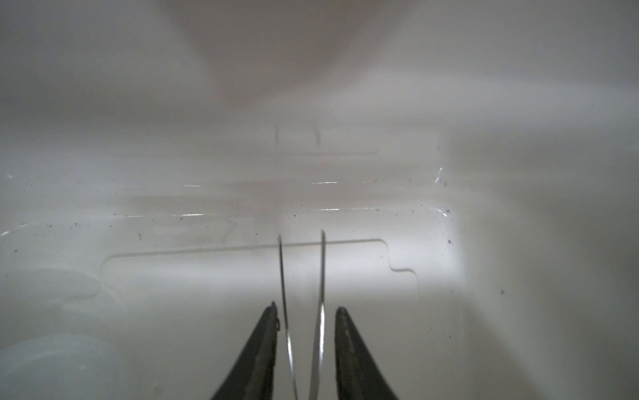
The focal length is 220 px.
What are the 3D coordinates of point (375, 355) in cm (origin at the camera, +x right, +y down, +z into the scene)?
(4.5, 9.8, 14.5)

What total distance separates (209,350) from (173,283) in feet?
0.136

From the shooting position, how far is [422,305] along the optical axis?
0.153 metres

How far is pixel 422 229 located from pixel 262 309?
0.387ft

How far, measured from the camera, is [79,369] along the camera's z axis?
116mm

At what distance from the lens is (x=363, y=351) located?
0.068m

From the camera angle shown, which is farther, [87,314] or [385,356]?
[385,356]

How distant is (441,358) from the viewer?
151 millimetres

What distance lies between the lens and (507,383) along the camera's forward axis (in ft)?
0.420

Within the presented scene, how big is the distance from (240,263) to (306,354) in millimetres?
66

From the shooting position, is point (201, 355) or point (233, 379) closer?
point (233, 379)

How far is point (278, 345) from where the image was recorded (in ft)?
0.442

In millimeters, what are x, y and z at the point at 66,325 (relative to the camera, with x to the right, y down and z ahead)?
(-127, 66, 118)

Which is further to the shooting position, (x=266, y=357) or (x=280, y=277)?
(x=280, y=277)

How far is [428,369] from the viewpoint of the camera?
149mm

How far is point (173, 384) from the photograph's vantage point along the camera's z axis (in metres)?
0.123

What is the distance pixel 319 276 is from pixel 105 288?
12.0cm

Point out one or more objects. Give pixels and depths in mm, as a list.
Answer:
- tweezers [323, 288]: 143 mm
